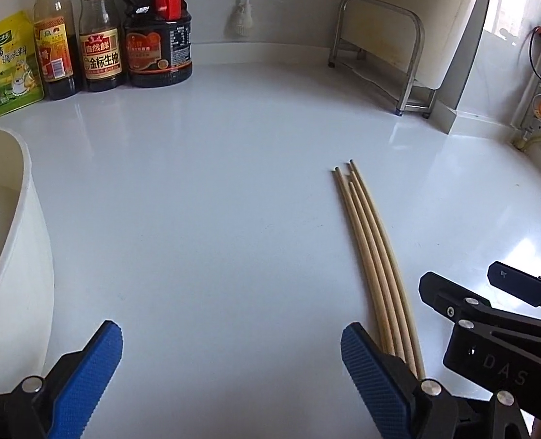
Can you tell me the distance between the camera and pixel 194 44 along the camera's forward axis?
442 millimetres

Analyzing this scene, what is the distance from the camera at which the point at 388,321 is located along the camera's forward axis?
0.17m

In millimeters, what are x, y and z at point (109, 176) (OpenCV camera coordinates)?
(-143, -41, 237)

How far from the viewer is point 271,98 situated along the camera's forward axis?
1.247 ft

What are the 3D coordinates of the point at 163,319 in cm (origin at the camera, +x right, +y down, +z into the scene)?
(-6.1, 5.8, 15.7)

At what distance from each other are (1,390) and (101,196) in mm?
178

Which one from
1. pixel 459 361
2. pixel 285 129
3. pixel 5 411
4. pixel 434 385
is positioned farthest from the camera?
pixel 285 129

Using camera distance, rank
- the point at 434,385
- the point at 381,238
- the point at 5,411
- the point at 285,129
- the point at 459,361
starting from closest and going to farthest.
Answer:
1. the point at 5,411
2. the point at 434,385
3. the point at 459,361
4. the point at 381,238
5. the point at 285,129

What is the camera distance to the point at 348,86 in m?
0.47

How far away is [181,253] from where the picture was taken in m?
0.19

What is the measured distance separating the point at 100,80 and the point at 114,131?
0.499ft

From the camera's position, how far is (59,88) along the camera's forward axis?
341mm

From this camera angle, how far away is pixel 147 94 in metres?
0.36

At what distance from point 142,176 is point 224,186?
73mm

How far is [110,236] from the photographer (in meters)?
0.19

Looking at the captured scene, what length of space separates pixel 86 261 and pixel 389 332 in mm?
205

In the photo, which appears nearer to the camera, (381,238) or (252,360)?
(252,360)

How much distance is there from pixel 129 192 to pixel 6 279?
156mm

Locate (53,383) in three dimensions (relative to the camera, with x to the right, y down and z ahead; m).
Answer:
(-0.060, 0.046, 0.058)

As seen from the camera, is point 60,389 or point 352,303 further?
point 352,303

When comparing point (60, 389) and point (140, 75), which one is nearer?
point (60, 389)

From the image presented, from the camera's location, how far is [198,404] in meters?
0.13

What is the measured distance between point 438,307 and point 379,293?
0.05m
